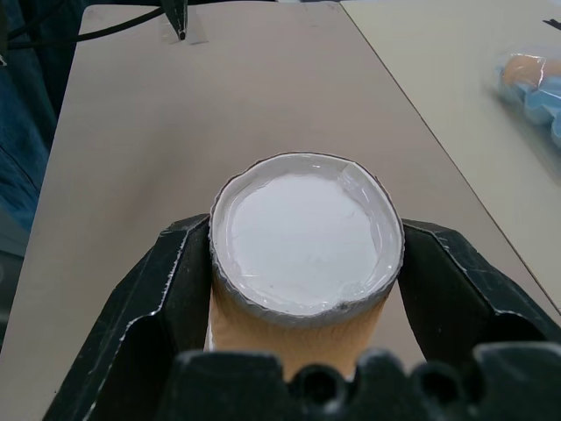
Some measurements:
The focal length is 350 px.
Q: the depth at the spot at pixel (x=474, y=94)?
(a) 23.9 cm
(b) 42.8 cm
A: b
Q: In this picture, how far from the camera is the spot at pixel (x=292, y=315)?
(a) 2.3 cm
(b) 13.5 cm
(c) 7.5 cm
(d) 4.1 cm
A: c
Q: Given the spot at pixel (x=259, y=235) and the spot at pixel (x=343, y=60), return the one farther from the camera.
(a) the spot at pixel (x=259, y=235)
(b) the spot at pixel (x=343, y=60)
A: b
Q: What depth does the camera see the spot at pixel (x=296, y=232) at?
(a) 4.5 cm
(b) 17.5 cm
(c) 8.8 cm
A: c
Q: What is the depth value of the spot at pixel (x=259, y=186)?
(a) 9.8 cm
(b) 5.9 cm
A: a
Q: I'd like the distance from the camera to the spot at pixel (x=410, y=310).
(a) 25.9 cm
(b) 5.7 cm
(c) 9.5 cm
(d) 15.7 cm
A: c
